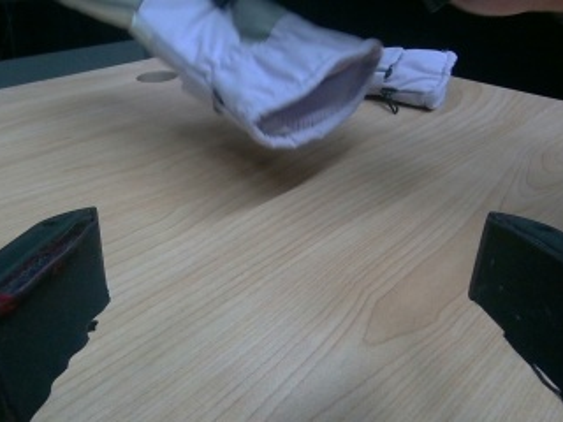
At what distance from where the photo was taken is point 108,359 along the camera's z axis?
0.463ft

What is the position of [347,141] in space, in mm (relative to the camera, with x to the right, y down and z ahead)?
(51, -55, 308)

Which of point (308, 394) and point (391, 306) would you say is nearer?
point (308, 394)

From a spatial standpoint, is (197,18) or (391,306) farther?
(197,18)

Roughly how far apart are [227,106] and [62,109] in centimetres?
23.6

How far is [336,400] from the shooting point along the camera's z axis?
0.439ft

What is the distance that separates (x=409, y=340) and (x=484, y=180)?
15.4cm

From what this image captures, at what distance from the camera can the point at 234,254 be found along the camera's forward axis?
19.5 centimetres

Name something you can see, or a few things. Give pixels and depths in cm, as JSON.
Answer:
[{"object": "cuff", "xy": [310, 90], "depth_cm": 21.0}]

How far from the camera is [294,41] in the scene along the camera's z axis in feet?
0.734

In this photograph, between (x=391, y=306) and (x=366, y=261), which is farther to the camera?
(x=366, y=261)

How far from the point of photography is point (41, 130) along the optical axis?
31.5 centimetres

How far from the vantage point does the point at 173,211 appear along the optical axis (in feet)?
0.731

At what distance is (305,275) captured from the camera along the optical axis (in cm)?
18.4

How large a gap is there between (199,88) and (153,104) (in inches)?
6.32

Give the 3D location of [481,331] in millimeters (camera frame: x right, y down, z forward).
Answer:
(81, 49, 161)

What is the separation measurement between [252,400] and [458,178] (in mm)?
204

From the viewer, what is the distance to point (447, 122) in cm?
34.6
